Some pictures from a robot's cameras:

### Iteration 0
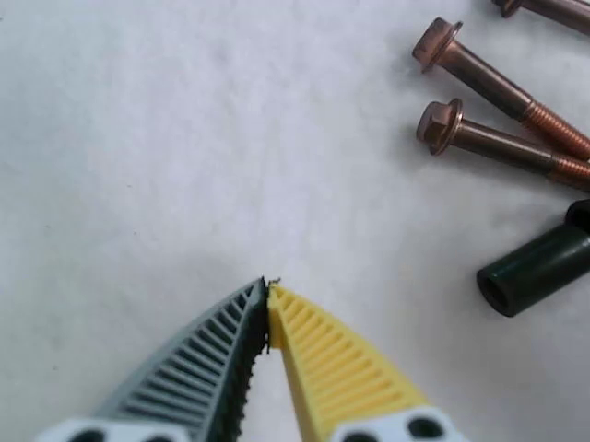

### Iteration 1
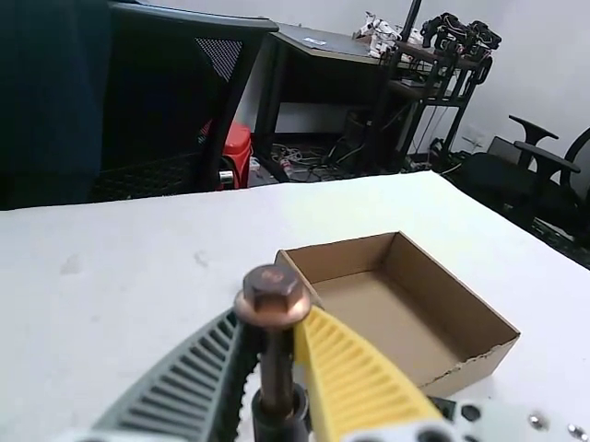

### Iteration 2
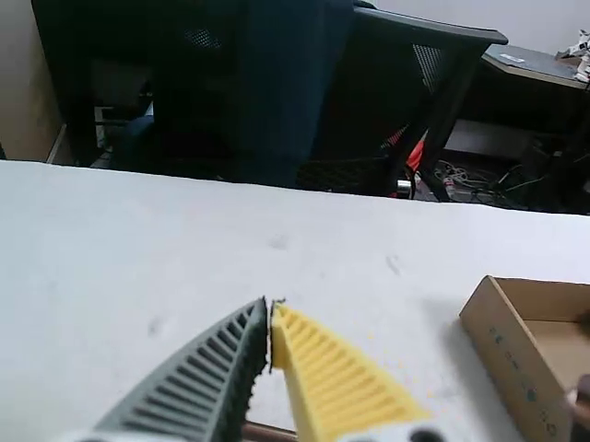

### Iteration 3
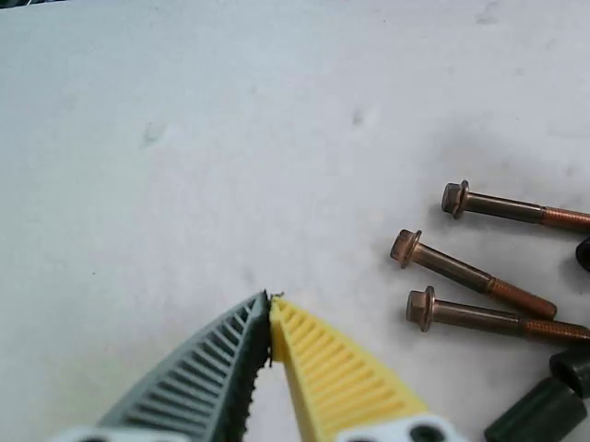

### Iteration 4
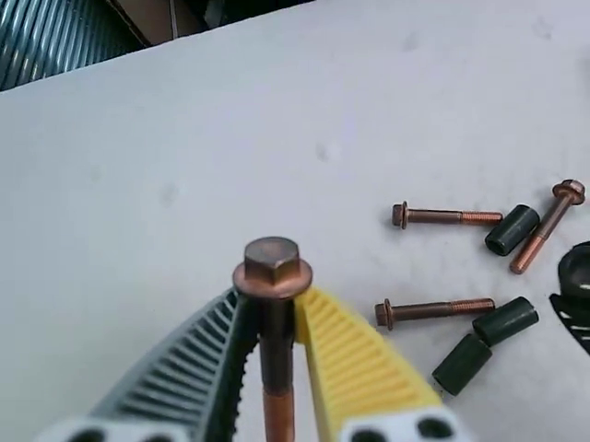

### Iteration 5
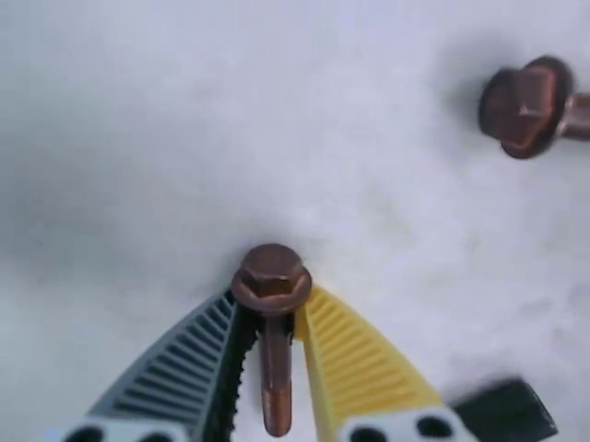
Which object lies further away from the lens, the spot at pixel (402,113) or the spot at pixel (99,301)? spot at pixel (99,301)
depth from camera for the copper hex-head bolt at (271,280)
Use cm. 10.5
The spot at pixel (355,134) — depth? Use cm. 10.5
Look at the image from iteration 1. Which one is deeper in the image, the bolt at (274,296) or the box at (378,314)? box
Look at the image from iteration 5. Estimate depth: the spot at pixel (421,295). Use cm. 12.6
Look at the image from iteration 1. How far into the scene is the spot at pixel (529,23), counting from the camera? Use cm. 255.4
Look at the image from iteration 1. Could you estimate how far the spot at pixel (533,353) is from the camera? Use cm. 46.0
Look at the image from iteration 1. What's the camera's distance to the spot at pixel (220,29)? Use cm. 65.5
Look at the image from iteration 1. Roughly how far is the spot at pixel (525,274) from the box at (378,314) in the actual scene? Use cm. 26.6
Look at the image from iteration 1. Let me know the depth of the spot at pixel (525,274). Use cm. 58.9
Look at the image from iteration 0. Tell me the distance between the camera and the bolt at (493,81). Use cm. 15.4
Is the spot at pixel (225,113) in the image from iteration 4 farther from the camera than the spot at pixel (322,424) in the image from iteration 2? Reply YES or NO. YES.
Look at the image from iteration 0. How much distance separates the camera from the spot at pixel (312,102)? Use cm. 16.5
